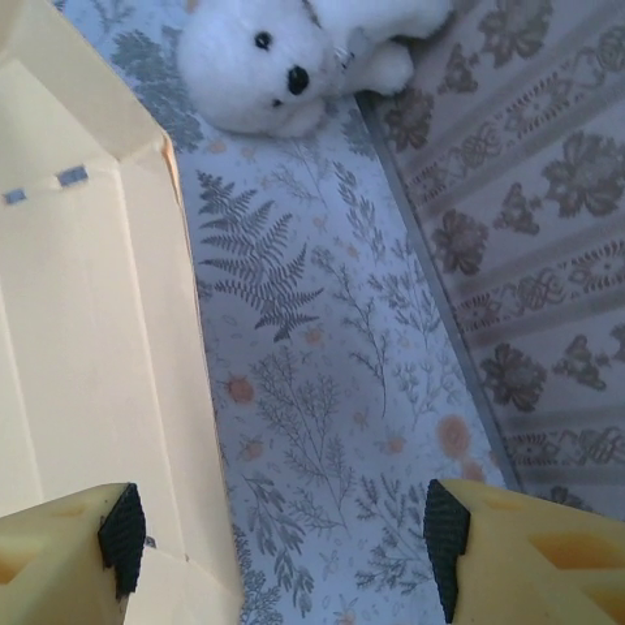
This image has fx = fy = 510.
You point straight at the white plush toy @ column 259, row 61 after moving 0.01 m left and 0.08 m up.
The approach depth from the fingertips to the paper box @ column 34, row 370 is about 0.13 m.
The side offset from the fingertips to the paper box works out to 0.11 m left.
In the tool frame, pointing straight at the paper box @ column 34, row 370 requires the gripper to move down.
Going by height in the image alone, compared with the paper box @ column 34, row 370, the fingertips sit lower.
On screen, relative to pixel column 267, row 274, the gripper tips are lower.
